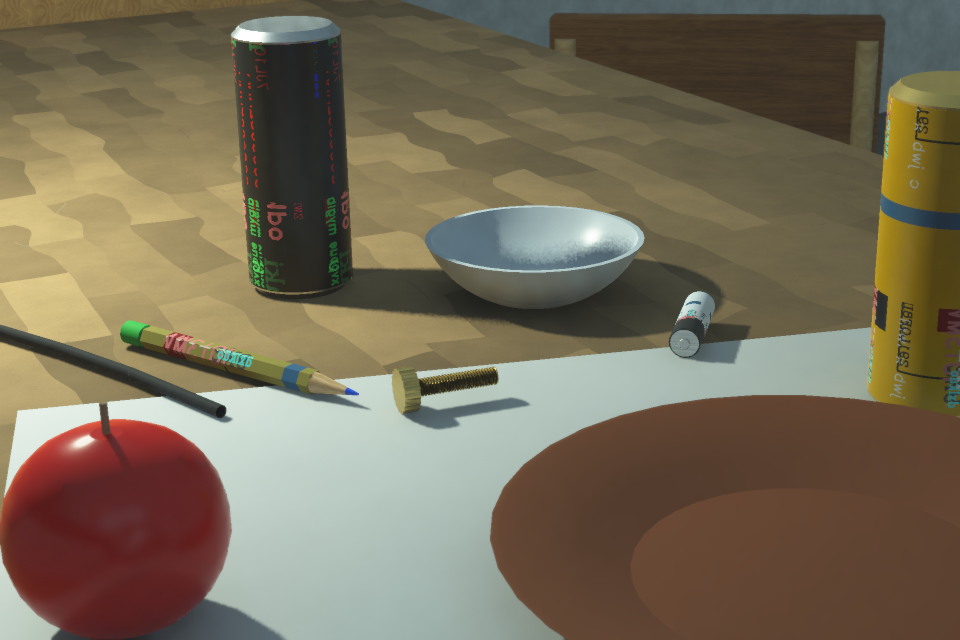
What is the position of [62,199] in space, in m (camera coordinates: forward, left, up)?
(0.971, 0.257, 0.074)

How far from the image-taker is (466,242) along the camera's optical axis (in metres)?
0.818

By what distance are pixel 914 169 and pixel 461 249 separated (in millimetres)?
273

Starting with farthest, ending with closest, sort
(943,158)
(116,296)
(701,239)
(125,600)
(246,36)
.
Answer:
(701,239) → (116,296) → (246,36) → (943,158) → (125,600)

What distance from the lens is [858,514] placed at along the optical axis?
55.7 centimetres

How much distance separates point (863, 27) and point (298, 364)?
143.3cm

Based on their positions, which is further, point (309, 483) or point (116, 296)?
point (116, 296)

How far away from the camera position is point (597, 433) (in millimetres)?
586

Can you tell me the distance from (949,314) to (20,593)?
36.0cm

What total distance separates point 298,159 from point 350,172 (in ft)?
0.830

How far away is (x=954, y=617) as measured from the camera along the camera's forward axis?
49.2cm

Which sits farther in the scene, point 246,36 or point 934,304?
point 246,36

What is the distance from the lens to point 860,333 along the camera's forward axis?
0.731 m

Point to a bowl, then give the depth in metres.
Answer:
[534,250], 0.828 metres

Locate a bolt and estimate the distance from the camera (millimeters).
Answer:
[417,388], 647 millimeters

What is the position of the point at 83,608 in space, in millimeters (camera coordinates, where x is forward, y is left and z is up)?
(469, 118, -86)

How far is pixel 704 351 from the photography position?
28.12 inches

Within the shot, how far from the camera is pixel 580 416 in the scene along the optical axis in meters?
0.650

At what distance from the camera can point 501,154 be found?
1052 millimetres
